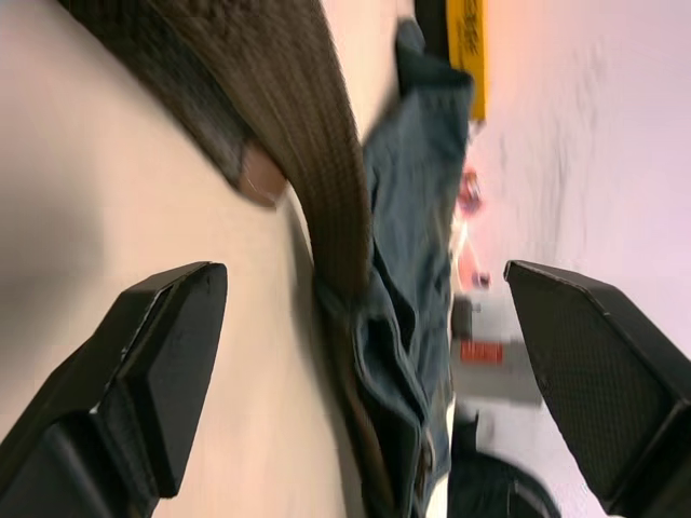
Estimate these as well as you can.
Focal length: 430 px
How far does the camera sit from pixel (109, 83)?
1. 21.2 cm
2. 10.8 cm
2
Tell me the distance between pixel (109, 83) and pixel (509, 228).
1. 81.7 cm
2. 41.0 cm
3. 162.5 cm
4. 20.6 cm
1
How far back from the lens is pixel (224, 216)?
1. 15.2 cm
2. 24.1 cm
1
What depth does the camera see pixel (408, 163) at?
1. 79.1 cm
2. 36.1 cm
2
